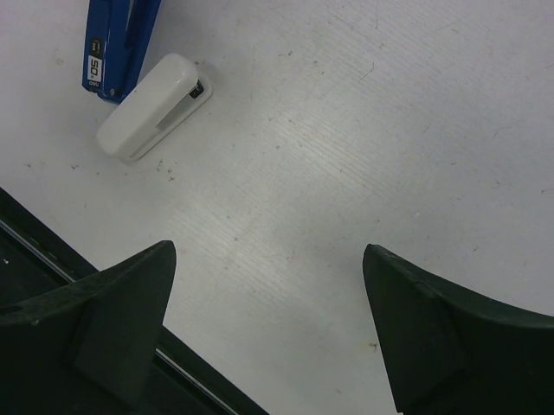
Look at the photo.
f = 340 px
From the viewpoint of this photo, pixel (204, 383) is 310 millimeters away.
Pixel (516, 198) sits 269 millimeters from the camera.
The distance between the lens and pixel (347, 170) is 289 millimeters.
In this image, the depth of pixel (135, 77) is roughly 315 millimeters.
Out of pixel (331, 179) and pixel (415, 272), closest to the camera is pixel (415, 272).
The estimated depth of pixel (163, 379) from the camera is 313 millimeters.
